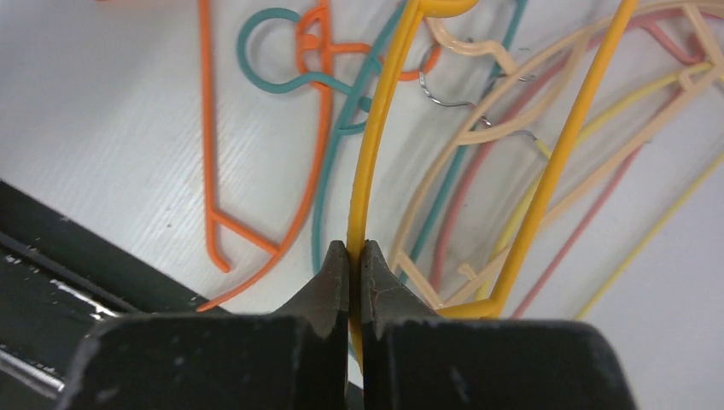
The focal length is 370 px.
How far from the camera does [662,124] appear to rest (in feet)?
0.99

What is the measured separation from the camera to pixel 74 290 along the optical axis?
269 millimetres

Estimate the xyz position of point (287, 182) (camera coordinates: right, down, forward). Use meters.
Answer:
(-0.056, -0.018, 0.284)

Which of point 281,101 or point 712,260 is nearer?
point 281,101

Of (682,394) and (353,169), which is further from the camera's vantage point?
(682,394)

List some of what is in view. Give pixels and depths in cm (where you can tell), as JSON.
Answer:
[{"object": "pink hanger", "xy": [448, 213]}, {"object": "yellow-orange hanger", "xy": [370, 154]}, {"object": "black rail", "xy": [51, 248], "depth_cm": 27.1}]

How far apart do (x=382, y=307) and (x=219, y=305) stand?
239 mm

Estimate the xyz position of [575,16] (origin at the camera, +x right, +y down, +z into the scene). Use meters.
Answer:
(0.178, -0.157, 0.302)

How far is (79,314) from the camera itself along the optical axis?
0.884ft

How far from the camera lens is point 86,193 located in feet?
0.88

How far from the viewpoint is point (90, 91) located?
0.26m

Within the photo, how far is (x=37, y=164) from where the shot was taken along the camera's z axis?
26.3 centimetres

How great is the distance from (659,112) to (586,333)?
0.38 metres

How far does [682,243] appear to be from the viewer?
32.8cm

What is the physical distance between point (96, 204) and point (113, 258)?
0.04 metres

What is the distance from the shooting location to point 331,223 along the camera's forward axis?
0.954 feet

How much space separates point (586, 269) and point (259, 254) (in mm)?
278
